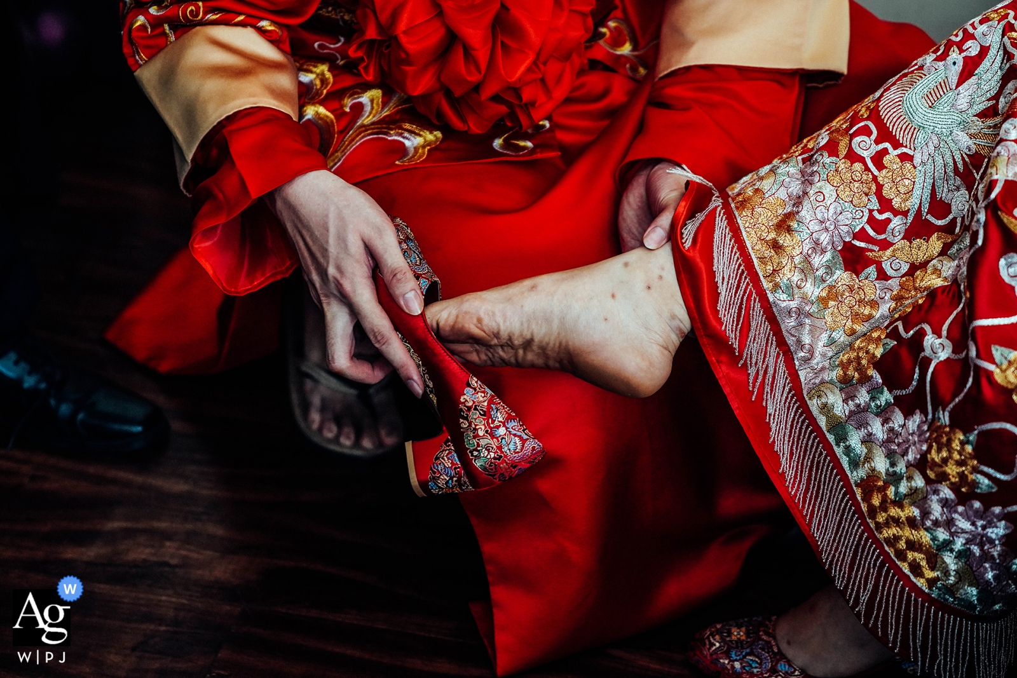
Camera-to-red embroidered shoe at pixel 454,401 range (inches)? 31.0 inches
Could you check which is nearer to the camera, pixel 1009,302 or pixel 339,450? pixel 1009,302
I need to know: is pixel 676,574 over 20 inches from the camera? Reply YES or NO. YES
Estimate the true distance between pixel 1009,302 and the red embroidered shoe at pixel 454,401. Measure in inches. 14.9 inches
